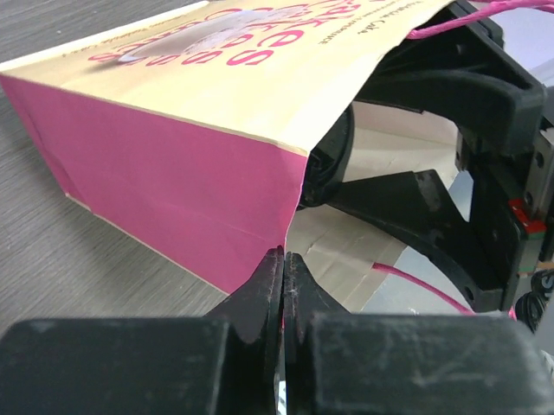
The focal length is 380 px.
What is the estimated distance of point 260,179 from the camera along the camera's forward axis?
12.7 centimetres

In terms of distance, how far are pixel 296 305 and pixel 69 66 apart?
226 millimetres

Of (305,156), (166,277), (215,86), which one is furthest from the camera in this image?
(166,277)

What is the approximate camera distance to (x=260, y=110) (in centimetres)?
12.8

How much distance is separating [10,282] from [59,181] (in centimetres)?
8.7

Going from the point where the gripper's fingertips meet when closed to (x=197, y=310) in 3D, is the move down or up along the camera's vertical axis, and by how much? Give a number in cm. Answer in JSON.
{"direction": "down", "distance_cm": 8.3}

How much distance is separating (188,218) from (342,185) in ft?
0.380

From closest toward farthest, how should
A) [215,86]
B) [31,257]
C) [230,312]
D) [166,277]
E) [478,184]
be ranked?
[230,312] < [215,86] < [478,184] < [31,257] < [166,277]

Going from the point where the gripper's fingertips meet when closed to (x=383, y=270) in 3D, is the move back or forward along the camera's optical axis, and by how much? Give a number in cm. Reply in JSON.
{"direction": "forward", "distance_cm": 6.9}

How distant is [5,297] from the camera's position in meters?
0.291

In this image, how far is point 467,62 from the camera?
0.152 m

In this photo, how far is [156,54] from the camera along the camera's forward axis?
0.676 ft

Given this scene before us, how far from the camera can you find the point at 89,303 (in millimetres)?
321

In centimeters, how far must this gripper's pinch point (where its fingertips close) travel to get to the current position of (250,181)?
3.5

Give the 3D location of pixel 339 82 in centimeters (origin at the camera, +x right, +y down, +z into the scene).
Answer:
(2.2, -4.3, 12.9)

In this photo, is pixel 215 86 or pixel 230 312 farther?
pixel 215 86

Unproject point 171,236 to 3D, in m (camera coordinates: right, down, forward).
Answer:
(-0.057, 0.016, 0.205)

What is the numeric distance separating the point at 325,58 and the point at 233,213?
0.233ft

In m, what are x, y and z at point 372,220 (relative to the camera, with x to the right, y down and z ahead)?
(0.059, 0.008, 0.228)

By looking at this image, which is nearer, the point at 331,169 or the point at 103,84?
the point at 103,84

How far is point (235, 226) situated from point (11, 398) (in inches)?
4.91

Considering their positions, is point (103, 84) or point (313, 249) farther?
point (313, 249)

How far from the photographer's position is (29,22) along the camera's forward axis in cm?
34.4

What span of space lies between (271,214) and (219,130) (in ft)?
0.112

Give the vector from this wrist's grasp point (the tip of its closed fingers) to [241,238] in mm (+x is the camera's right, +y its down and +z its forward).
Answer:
(-17, -6, 7)

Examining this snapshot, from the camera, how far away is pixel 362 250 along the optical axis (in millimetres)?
230

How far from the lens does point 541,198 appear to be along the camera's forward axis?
14.1cm
